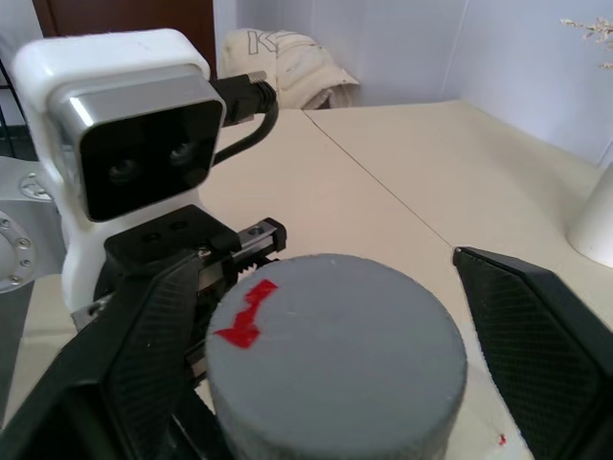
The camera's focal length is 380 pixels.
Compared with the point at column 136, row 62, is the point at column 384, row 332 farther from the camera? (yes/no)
no
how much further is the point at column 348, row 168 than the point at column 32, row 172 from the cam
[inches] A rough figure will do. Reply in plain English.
By about 14 inches.
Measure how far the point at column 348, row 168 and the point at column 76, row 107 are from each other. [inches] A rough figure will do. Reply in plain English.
Roughly 18 inches in a straight line.
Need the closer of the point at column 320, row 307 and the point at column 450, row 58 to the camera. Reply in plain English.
Looks like the point at column 320, row 307.
